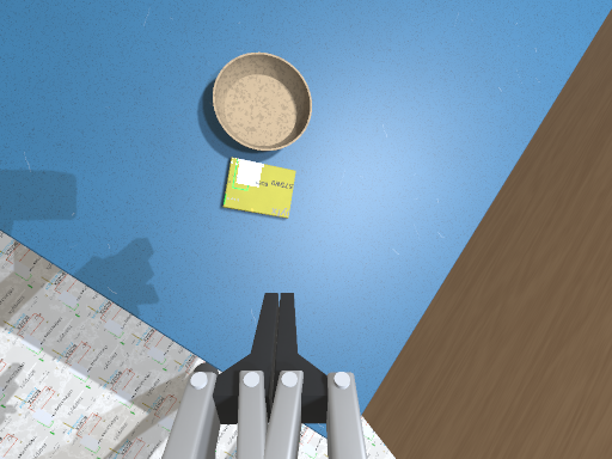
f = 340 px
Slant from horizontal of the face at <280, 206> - 0 deg
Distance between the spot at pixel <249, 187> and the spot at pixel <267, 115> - 8.6 cm
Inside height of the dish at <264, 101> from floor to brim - 2.5 cm
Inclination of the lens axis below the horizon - 76 deg
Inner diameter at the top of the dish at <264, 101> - 10.2 cm
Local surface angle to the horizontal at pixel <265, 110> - 0 deg
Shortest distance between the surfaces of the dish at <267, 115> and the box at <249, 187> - 1.5 cm
